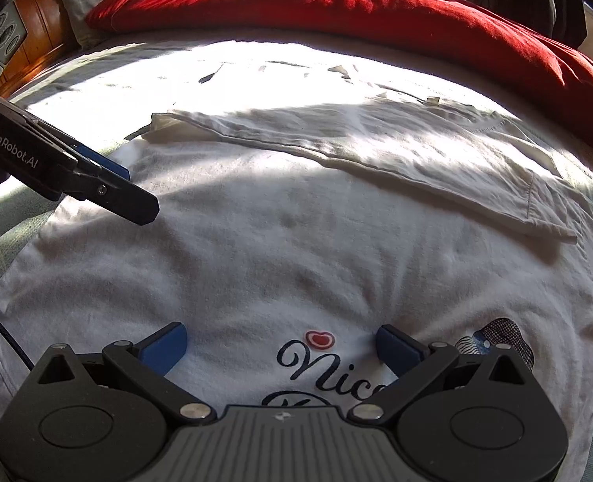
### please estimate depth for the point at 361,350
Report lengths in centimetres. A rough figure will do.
13

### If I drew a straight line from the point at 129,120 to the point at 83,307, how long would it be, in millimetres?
226

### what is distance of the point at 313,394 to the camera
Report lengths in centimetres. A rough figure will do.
12

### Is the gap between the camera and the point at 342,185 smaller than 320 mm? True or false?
true

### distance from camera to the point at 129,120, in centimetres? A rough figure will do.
27

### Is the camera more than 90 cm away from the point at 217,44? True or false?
false

